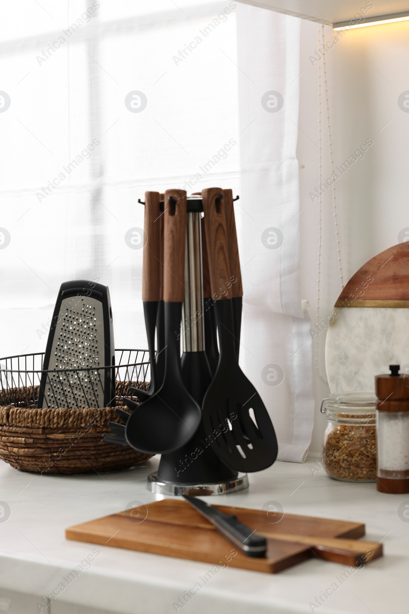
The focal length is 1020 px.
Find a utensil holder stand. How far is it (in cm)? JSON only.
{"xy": [196, 380], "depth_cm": 129.3}
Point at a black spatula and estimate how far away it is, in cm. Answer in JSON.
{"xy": [228, 377], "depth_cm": 127.1}
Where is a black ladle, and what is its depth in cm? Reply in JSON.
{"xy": [173, 396], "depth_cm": 126.9}
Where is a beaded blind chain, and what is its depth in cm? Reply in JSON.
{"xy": [320, 193], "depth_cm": 146.9}
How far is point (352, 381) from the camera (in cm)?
142.9
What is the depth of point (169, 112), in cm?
161.0
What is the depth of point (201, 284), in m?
1.325
